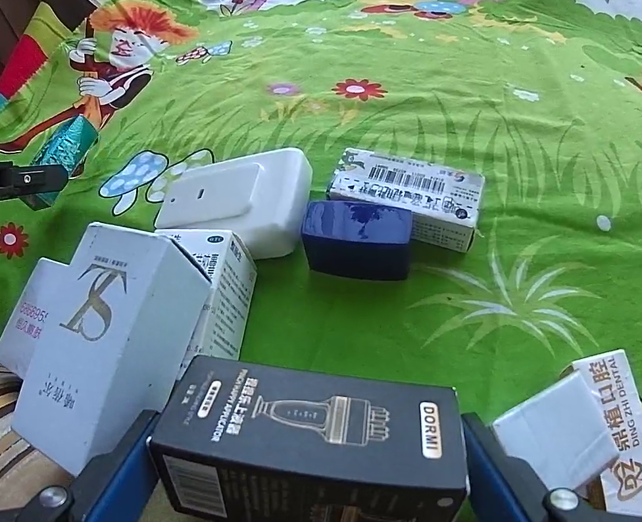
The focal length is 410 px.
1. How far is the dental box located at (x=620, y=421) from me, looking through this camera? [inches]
4.8 in
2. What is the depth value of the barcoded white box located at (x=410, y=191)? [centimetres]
18.8 cm
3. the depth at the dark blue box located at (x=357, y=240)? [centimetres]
17.5 cm
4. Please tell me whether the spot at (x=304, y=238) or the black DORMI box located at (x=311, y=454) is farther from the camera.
The spot at (x=304, y=238)
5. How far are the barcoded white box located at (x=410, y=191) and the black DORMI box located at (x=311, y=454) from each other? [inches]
5.3 in
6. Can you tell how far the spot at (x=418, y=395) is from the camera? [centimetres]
10.8 cm
